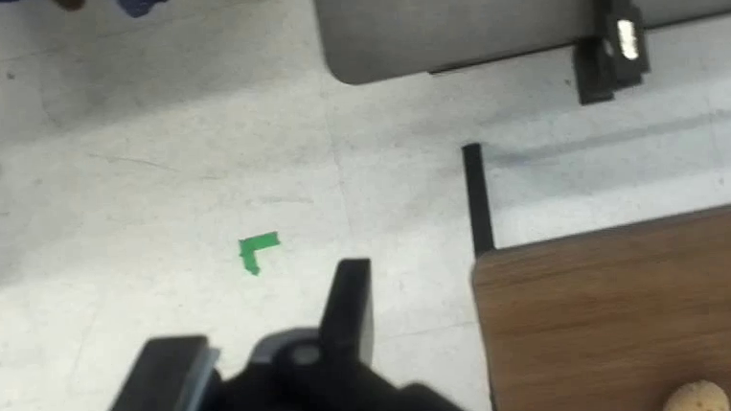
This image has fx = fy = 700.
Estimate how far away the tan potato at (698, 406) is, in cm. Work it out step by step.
Physical span ≈ 4.1 cm
Edge pixels: (663, 407), (730, 406)
Span in the image = √((730 - 663)² + (407 - 406)²) = 67 px
Depth = focal length × physical span / span in the image = 700 × 4.1 / 67 = 42.8 cm
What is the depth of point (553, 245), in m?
0.472
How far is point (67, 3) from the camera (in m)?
1.213
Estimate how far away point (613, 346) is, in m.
0.472
